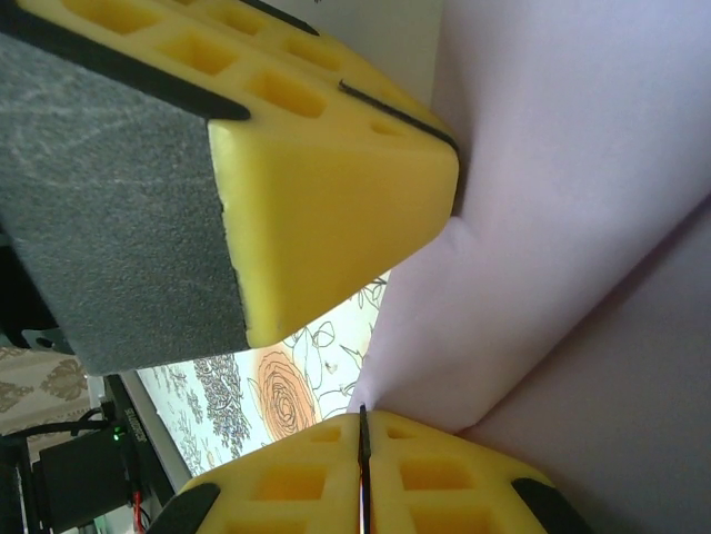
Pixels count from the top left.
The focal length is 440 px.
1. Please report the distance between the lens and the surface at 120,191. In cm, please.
Roughly 5 cm from the viewpoint.
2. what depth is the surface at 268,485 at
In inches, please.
Around 3 in.
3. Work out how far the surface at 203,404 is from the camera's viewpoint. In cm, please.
It's 21 cm away.
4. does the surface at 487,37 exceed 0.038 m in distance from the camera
Yep
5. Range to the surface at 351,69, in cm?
I'd say 7 cm.
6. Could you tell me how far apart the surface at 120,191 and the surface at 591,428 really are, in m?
Close to 0.07 m.
